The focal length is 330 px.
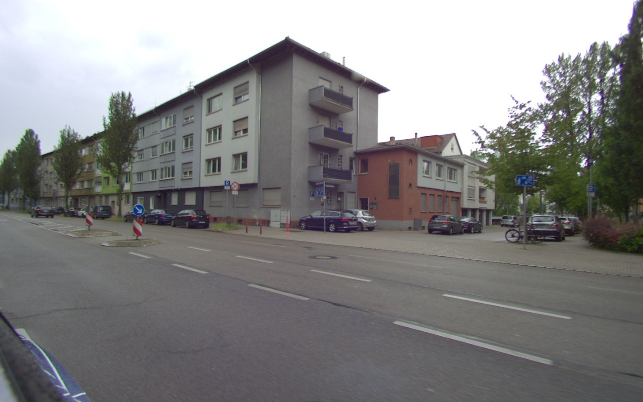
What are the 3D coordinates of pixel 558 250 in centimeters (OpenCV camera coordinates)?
(992, 201, 1368)

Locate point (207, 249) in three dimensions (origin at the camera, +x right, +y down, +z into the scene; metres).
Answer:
(-3.56, 1.59, 10.96)

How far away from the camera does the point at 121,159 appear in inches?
1557

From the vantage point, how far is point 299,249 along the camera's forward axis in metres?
11.8

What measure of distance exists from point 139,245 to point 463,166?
34701 mm

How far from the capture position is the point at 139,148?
4489cm

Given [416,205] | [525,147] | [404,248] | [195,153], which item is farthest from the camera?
[195,153]

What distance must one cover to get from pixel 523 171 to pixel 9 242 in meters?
22.4

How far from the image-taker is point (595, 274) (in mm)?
8581

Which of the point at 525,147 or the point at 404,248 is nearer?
the point at 404,248

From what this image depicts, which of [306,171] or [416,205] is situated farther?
[416,205]

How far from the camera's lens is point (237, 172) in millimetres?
28776

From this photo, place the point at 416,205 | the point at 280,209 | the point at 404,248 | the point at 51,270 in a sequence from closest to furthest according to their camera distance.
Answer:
the point at 51,270 → the point at 404,248 → the point at 280,209 → the point at 416,205

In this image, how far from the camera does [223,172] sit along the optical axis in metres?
30.3

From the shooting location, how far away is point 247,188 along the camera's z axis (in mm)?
28339

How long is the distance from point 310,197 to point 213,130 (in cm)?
1310

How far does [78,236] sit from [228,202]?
15.5 metres

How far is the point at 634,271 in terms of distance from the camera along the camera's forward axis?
8984mm

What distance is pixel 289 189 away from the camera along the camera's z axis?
2460cm

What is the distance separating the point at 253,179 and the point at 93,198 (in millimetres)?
45850

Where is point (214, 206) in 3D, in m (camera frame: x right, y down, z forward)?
(-9.87, 0.62, 32.18)

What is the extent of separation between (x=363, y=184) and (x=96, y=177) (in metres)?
48.4

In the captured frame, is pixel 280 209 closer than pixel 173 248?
No
